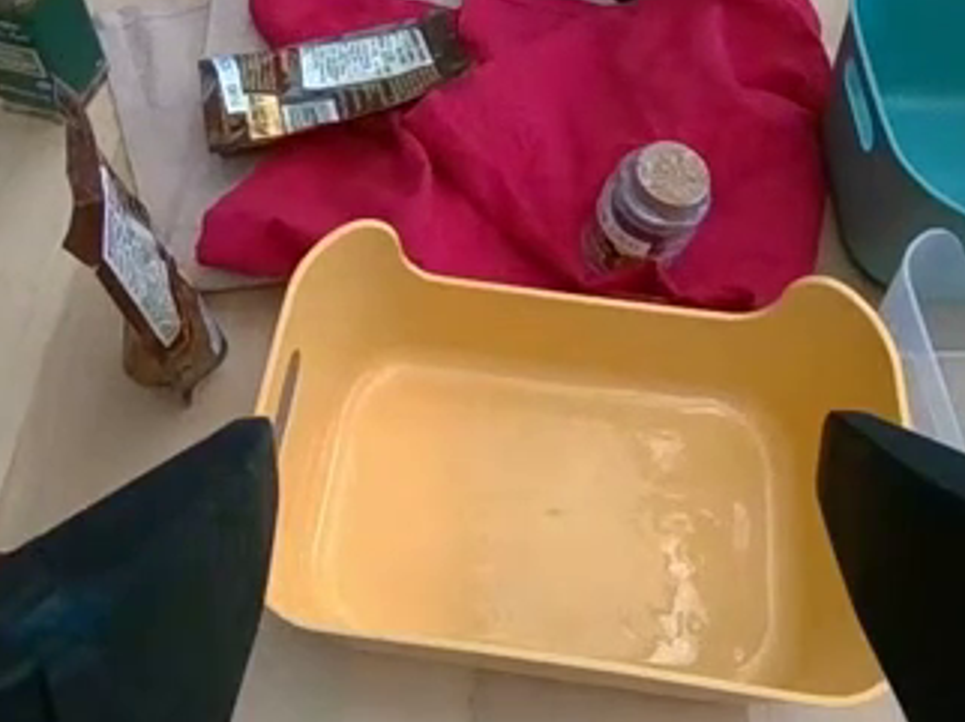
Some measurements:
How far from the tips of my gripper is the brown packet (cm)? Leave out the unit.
36.7
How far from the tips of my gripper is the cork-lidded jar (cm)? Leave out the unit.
29.0
